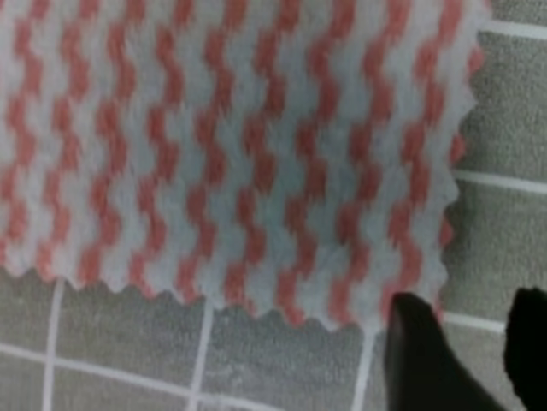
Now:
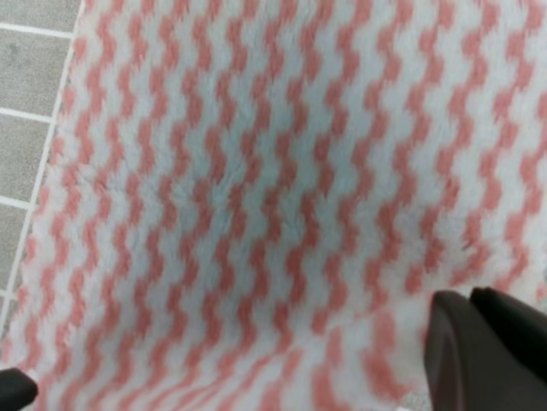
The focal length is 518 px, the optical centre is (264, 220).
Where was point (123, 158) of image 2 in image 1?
out of view
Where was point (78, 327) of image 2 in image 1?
out of view
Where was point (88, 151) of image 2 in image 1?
out of view
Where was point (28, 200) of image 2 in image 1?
out of view
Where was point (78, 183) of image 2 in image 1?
out of view
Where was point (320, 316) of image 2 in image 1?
[214, 39]
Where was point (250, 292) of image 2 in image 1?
[120, 17]
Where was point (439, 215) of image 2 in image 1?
out of view
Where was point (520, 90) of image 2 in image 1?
out of view
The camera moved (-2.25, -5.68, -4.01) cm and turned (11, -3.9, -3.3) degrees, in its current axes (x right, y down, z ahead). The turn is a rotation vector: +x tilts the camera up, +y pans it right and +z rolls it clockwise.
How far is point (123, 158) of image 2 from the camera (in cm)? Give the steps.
Same point in image 1: out of view, so can't triangulate
Depth ≈ 21.3 cm
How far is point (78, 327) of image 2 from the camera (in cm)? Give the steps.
Same point in image 1: out of view, so can't triangulate
Depth ≈ 21.1 cm
